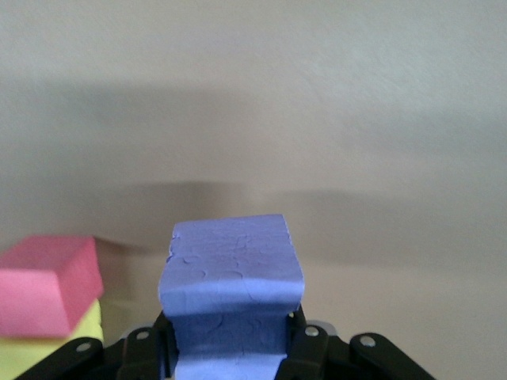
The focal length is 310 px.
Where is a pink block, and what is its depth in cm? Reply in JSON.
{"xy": [50, 275], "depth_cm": 22.1}
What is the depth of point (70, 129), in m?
0.244
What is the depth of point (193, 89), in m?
0.236
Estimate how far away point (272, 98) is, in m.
0.239
